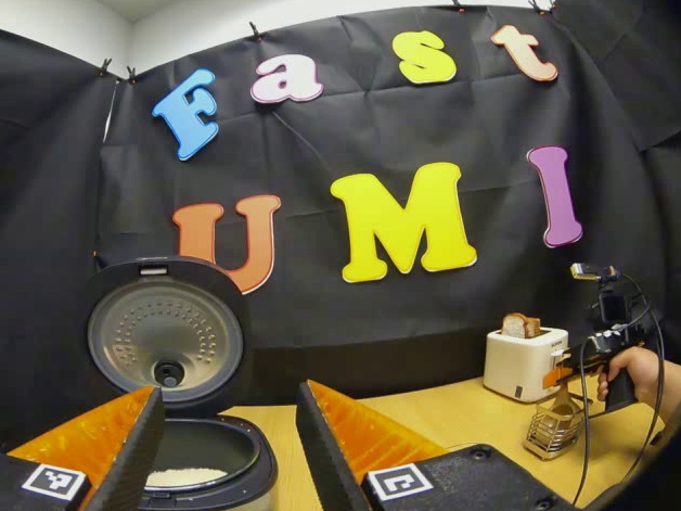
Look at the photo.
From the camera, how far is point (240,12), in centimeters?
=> 119.2
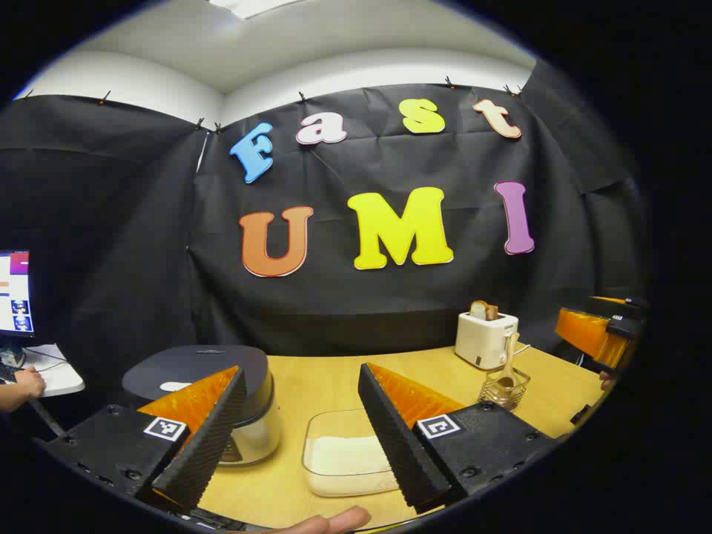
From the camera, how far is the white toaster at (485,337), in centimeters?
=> 49.9
